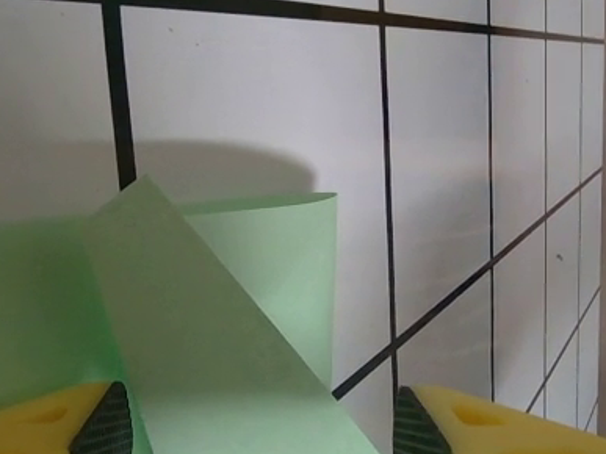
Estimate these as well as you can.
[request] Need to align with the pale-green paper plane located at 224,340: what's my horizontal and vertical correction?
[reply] Left by 0.6 centimetres, then up by 1.1 centimetres
